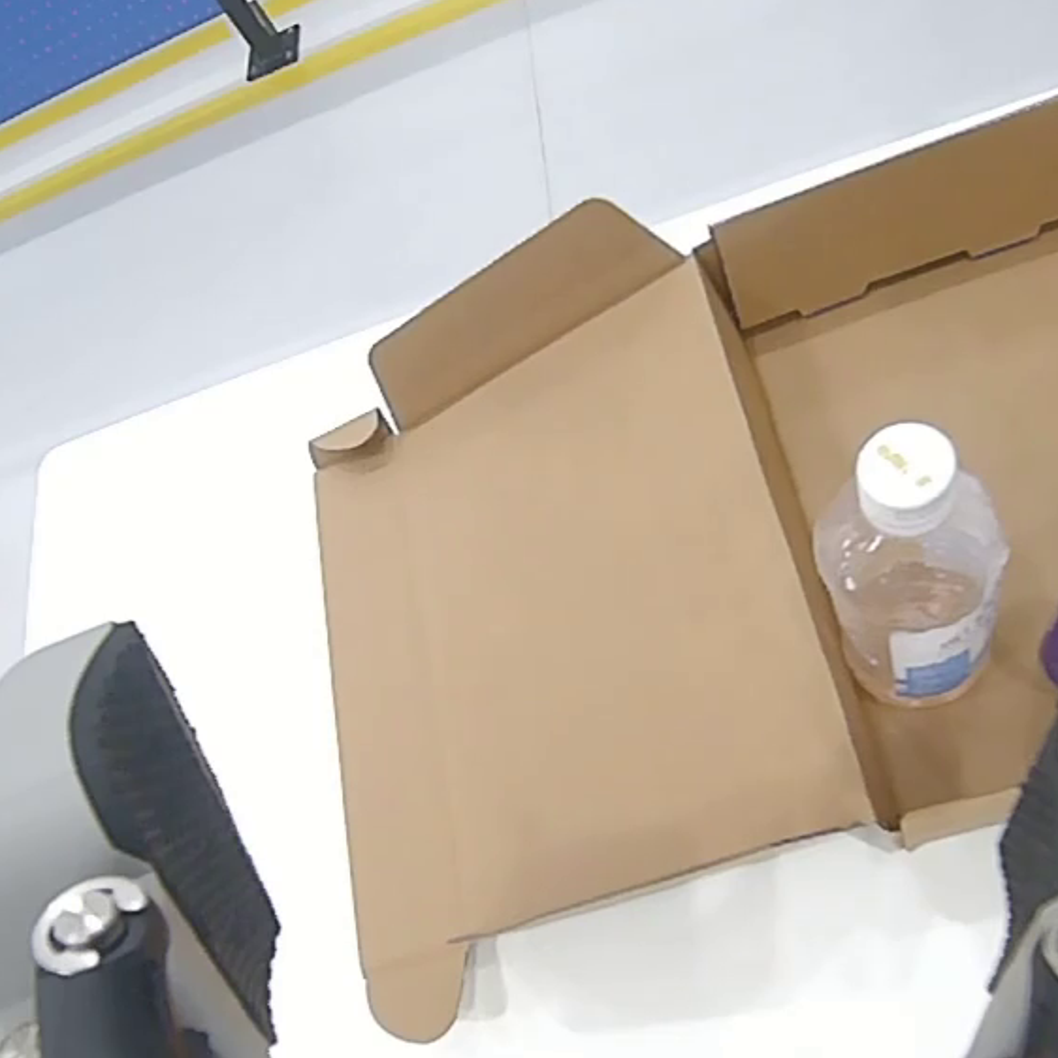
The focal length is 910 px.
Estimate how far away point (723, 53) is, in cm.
168.0
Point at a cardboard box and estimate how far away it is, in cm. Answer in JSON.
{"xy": [582, 637], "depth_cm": 44.9}
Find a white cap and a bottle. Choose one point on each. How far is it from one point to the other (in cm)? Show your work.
White cap: at (908, 465), depth ≈ 27.4 cm
Bottle: at (908, 548), depth ≈ 29.6 cm
Offset in the image plane ≈ 2.3 cm
Depth offset = 29.6 - 27.4 = 2.2 cm
Total distance = √(offset in the image plane² + depth offset²) = √(2.3² + 2.2²) = 3.2 cm
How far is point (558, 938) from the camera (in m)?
0.452
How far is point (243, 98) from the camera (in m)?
2.069
